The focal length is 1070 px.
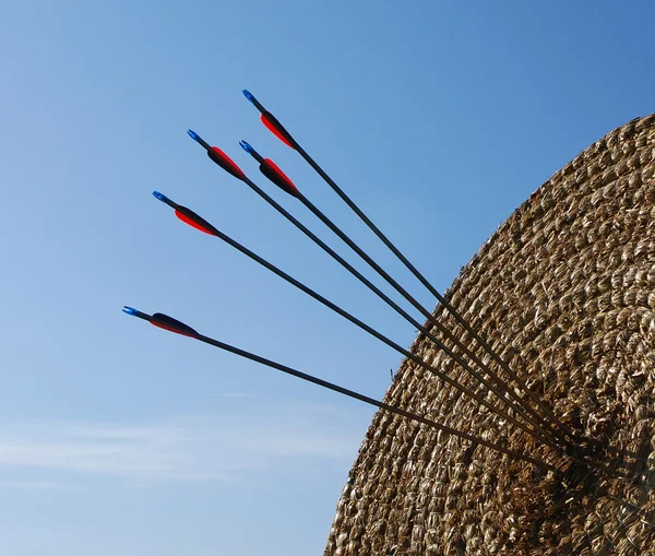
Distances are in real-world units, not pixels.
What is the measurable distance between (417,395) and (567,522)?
97 cm

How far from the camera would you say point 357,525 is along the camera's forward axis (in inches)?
142

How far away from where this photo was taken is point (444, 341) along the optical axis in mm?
3701

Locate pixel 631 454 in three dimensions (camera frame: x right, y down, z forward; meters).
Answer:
(0.76, 0.44, 2.68)

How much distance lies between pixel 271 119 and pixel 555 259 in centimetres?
113

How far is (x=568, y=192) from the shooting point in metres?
3.33

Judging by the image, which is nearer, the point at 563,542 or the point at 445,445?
the point at 563,542

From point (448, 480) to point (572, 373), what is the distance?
596 mm

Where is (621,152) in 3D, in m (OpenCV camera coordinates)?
(0.86, -0.37, 3.13)

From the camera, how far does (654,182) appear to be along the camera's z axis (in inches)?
116

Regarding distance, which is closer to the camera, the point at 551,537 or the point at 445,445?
the point at 551,537

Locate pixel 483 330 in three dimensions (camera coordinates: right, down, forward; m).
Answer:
(0.51, 0.17, 3.52)

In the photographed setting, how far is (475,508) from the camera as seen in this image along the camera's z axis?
3182 mm

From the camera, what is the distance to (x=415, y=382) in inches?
147

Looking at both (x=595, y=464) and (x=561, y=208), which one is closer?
(x=595, y=464)

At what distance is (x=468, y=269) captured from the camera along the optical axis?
371 centimetres

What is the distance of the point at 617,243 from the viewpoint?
3.05 metres

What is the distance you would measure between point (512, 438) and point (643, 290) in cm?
60

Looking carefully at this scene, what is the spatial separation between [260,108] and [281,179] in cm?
20

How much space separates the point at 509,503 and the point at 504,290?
2.52ft

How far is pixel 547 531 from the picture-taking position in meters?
2.87
